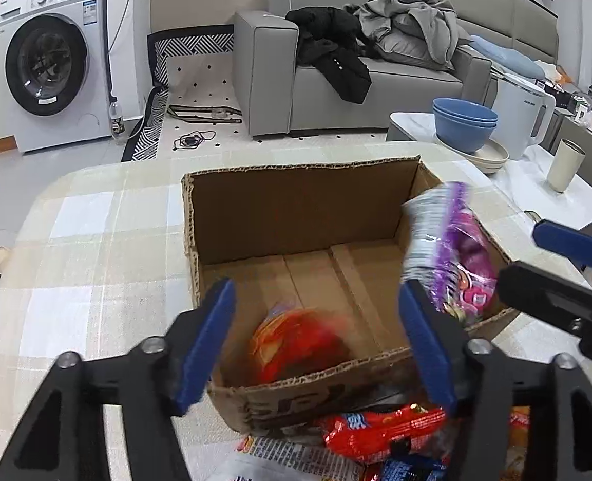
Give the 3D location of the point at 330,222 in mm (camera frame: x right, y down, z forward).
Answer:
(36, -19, 328)

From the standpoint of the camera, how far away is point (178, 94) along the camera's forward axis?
6.889 feet

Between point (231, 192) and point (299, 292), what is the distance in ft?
0.41

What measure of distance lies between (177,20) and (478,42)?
2.38 meters

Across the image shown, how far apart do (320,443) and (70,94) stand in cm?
188.6

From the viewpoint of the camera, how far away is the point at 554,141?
109.8 cm

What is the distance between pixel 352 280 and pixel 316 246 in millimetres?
57

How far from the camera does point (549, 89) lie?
1072mm

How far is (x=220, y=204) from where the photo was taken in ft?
0.90

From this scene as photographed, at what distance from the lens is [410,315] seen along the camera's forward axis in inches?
4.43

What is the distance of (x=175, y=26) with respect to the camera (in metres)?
1.77

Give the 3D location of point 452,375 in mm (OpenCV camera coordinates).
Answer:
(42, 39, 75)

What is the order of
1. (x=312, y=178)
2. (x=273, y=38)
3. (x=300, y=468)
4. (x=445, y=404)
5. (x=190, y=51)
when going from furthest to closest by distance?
(x=190, y=51)
(x=273, y=38)
(x=312, y=178)
(x=300, y=468)
(x=445, y=404)

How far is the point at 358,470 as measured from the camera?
16.9 cm

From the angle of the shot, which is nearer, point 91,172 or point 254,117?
point 91,172

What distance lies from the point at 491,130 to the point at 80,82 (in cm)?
187.7

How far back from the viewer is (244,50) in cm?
149.3

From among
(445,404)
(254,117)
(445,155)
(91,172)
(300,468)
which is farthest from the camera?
(254,117)

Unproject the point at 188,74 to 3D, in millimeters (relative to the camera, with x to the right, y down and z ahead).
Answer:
(-830, -1205, 2035)

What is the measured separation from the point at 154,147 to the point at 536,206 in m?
1.76

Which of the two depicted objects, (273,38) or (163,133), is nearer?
(273,38)

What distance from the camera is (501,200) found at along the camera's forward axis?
1.651 feet

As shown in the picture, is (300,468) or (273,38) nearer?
(300,468)
